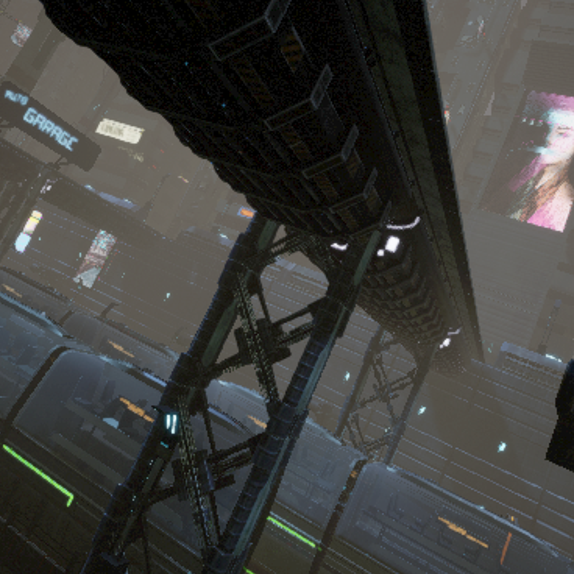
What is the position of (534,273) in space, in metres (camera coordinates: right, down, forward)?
(23.17, -1.29, 44.42)

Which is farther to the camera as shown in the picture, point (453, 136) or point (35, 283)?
point (453, 136)

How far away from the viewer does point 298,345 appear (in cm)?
3994

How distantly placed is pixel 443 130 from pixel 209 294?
37.6 m

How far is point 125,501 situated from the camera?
11098 millimetres

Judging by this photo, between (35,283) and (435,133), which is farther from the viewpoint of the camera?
(35,283)

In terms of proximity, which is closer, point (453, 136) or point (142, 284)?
point (142, 284)

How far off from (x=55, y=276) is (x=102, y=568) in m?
43.9

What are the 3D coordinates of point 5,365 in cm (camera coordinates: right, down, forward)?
(-924, 257, 1775)

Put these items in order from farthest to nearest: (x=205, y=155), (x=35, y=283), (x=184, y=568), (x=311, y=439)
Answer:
(x=311, y=439), (x=35, y=283), (x=184, y=568), (x=205, y=155)

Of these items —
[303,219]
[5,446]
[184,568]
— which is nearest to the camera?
[303,219]

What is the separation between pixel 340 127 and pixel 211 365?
6.94 meters

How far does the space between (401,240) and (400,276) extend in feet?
4.23

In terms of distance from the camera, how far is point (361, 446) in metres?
22.7

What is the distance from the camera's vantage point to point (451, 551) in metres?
18.3

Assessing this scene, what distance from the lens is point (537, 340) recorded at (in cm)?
4559

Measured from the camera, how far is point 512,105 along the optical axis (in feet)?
173

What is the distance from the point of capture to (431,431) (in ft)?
113

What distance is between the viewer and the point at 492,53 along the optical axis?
176ft

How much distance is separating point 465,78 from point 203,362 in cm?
5414

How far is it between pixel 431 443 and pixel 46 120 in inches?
1296

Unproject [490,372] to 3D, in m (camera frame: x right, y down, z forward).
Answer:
(14.22, 5.84, 33.60)

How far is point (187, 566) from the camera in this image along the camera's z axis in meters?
13.2
